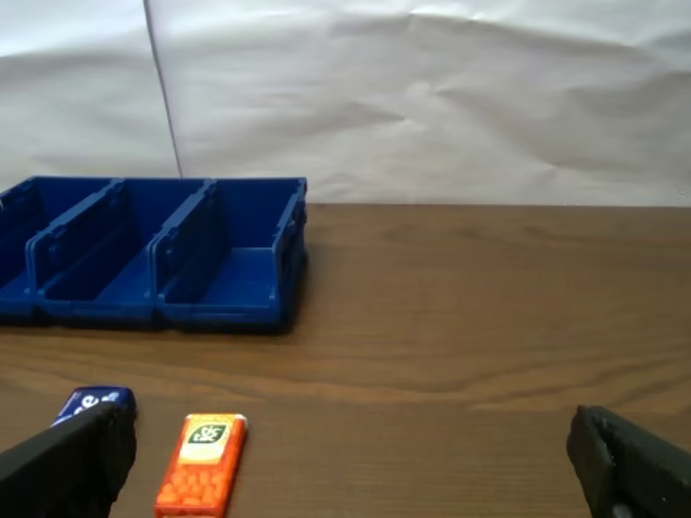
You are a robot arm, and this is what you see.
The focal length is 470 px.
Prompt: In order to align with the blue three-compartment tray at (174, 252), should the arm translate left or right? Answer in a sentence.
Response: In the photo, the blue three-compartment tray at (174, 252) is found to the left of the gripper.

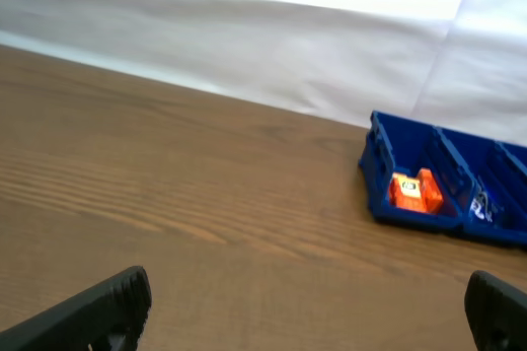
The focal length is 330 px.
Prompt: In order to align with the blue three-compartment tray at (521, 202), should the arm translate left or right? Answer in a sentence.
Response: In the photo, the blue three-compartment tray at (521, 202) is found to the right of the gripper.

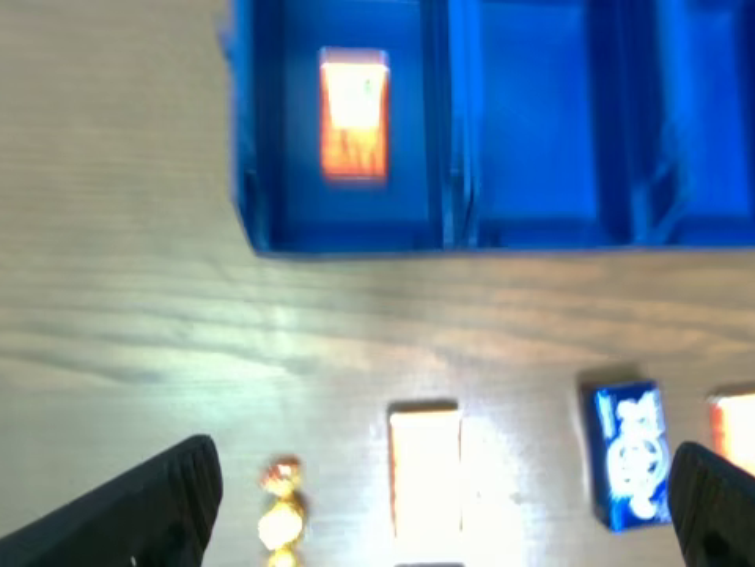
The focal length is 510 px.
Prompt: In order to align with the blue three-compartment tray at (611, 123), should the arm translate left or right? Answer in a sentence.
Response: In the photo, the blue three-compartment tray at (611, 123) is found to the right of the gripper.

